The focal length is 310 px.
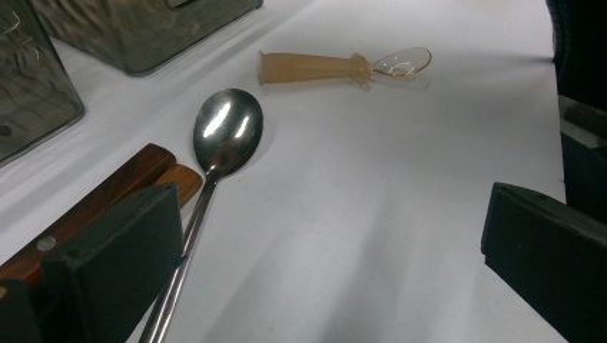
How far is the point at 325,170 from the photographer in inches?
6.76

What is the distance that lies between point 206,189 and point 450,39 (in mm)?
270

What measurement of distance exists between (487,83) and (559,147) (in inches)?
2.88

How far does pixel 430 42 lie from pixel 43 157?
301 millimetres

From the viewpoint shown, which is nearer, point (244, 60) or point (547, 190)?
point (547, 190)

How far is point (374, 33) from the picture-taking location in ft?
0.922

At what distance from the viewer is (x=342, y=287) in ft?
0.434

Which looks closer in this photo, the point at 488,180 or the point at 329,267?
the point at 329,267

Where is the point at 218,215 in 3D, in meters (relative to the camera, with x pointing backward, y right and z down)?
(-0.146, -0.040, 0.020)

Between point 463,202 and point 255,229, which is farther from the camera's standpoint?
point 463,202

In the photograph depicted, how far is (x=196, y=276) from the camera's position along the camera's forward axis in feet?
0.418

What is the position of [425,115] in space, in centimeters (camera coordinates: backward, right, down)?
(-21.5, 8.5, -3.9)

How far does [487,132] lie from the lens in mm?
212

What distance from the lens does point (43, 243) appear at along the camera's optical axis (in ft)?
0.379

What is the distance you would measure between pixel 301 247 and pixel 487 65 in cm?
24.5

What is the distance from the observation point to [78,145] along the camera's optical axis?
0.527 ft

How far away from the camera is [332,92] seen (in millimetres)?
217

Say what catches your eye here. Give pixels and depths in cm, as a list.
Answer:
- steel spoon (218, 153): 15.9 cm
